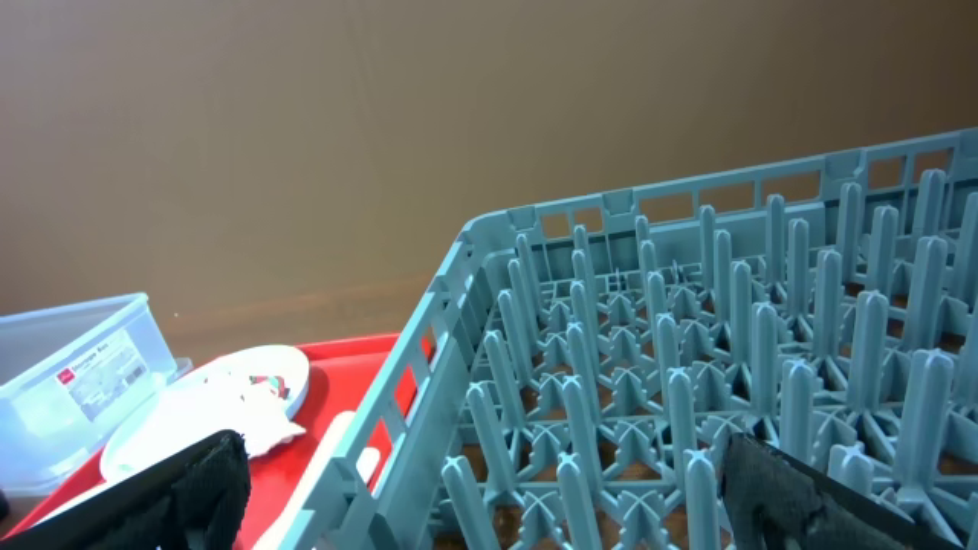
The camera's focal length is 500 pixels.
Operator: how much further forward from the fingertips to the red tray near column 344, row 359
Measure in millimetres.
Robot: Approximately 355 mm
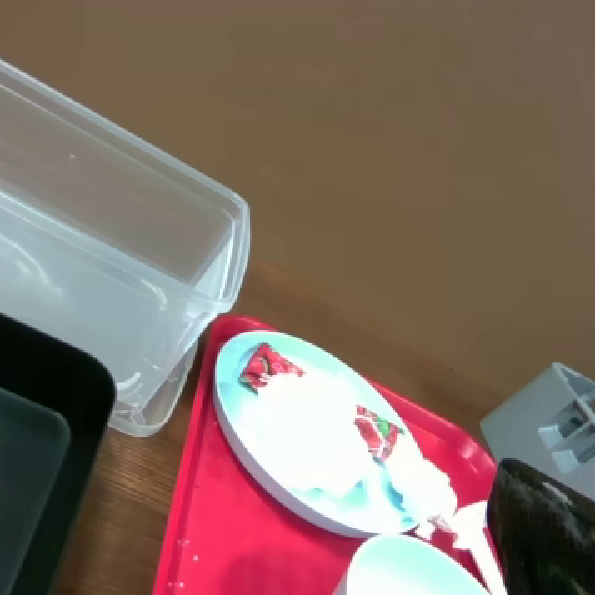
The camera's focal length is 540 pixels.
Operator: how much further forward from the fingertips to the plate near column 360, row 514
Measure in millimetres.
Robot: Approximately 180 mm
